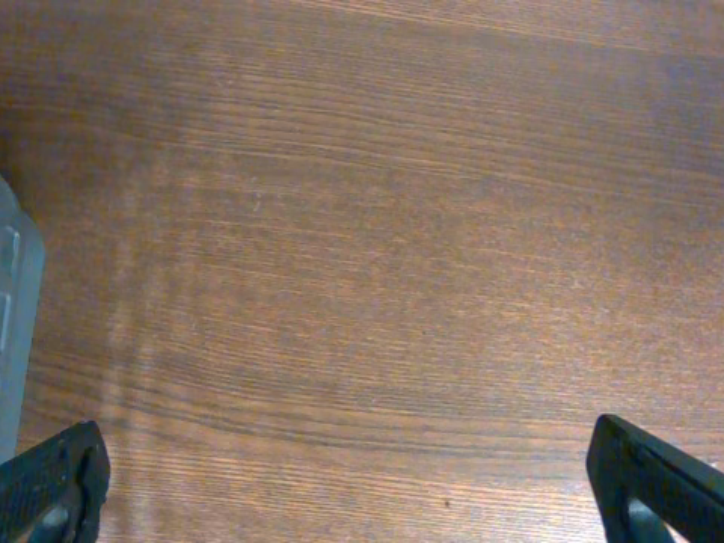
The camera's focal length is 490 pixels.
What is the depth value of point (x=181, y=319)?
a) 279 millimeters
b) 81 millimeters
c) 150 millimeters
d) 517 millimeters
a)
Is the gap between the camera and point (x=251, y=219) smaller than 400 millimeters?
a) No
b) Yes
b)
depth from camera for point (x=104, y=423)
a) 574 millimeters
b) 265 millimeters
b)
